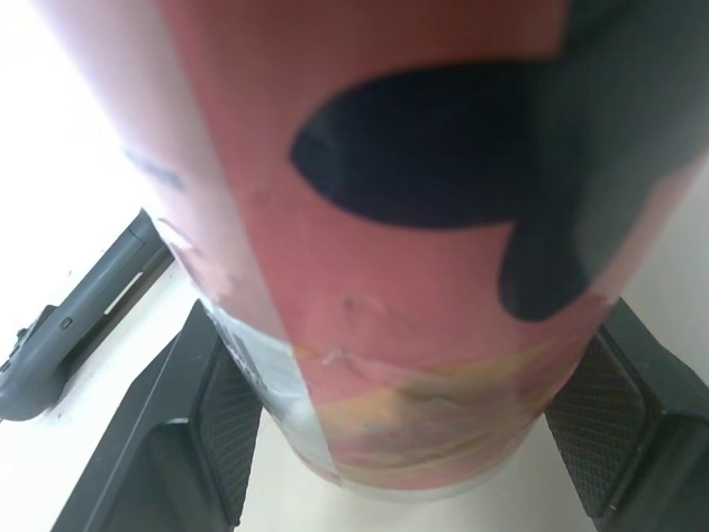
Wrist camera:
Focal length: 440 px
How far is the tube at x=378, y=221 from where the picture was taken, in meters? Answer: ~0.045 meters.
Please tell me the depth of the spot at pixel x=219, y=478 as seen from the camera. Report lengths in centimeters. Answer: ~6.3 centimeters.
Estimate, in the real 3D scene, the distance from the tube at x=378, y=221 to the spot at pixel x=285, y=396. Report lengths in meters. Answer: ~0.030 meters.
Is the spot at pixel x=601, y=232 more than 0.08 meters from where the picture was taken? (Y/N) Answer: N.
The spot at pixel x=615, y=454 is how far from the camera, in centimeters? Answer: ~6.2 centimeters.
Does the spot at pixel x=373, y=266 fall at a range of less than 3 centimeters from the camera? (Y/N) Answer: N.
